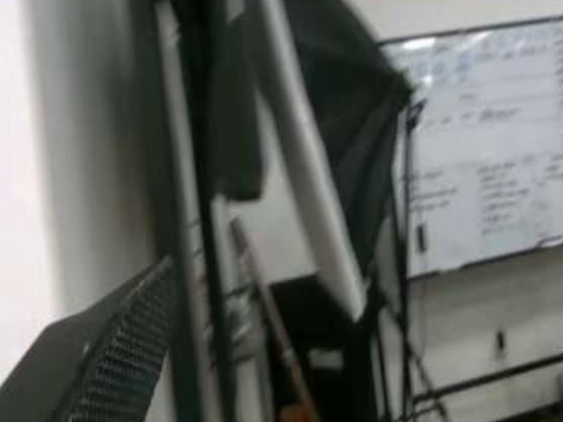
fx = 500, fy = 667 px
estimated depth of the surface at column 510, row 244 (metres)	2.35
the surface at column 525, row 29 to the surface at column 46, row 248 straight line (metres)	2.50
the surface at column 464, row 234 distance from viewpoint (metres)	2.34
